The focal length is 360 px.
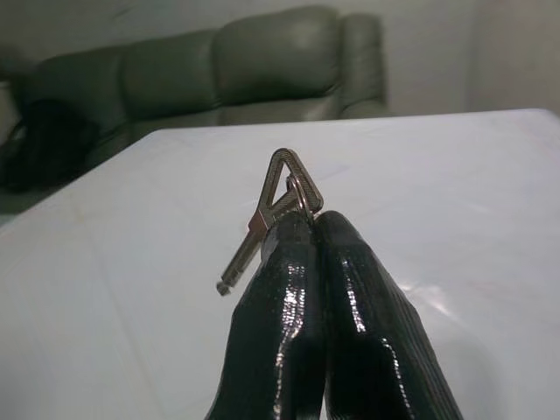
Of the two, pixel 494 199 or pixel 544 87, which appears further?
pixel 544 87

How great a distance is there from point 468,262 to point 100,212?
43.4cm

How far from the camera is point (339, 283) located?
0.220 feet

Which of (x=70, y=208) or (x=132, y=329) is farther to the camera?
(x=70, y=208)

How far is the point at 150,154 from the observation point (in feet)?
2.695

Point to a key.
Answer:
(262,223)

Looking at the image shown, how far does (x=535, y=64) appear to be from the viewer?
90.8cm

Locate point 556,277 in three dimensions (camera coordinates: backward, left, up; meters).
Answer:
(-0.255, -0.202, -0.052)

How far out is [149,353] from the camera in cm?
25.0

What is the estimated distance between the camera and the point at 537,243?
290 mm

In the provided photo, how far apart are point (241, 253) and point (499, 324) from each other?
7.61 inches

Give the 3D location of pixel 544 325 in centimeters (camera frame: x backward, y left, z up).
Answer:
(-22.3, -16.8, -7.6)

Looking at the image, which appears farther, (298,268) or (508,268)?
(508,268)

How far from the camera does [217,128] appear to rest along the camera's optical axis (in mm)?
903

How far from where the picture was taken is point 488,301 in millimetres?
245

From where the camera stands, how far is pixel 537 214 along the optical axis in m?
0.326

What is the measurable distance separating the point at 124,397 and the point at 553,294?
0.293m

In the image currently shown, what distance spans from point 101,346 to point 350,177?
0.326 m
